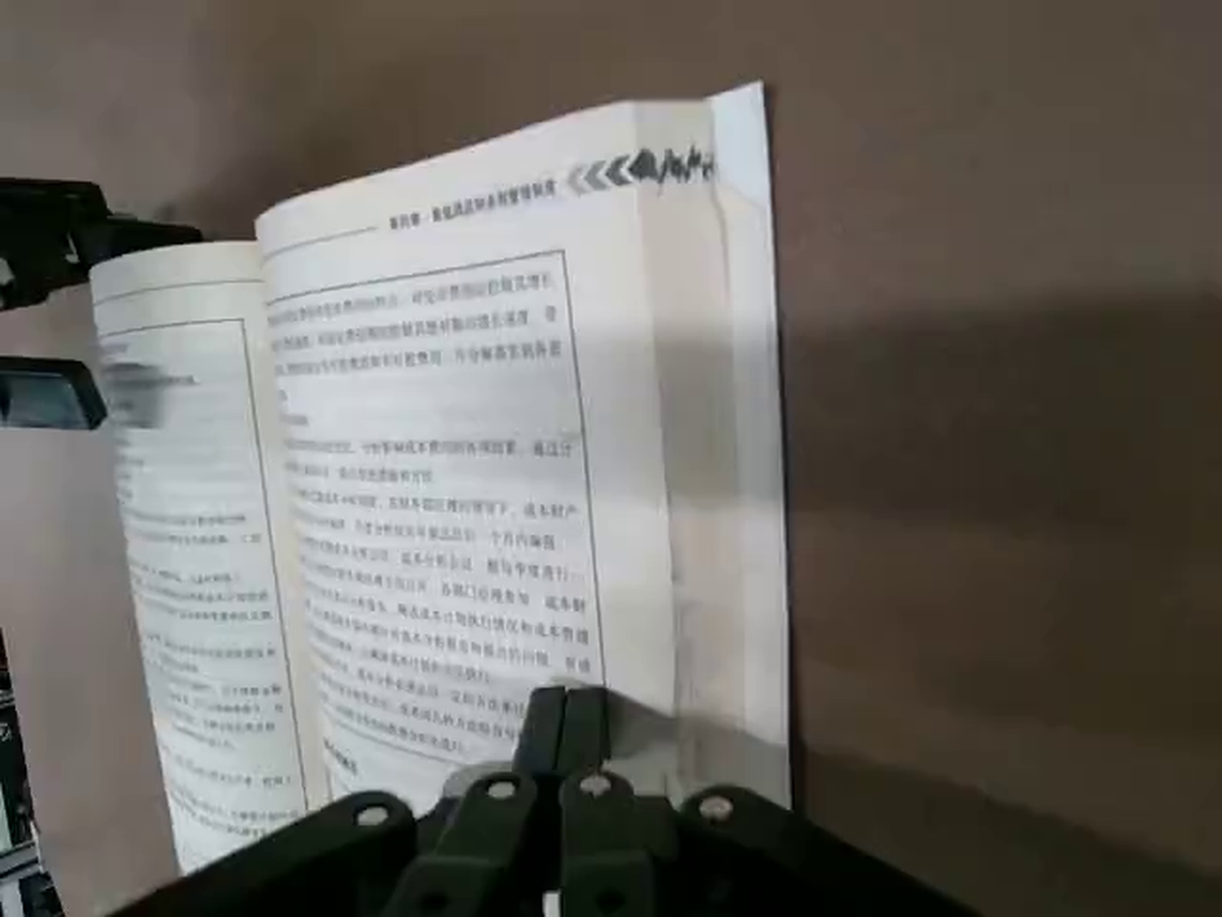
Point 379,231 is 21 millimetres above the tabletop.
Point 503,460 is 16 millimetres above the tabletop.
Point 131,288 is 40 millimetres above the tabletop.
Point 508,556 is 16 millimetres above the tabletop.
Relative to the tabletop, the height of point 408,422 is 21 millimetres.
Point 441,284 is 18 millimetres above the tabletop.
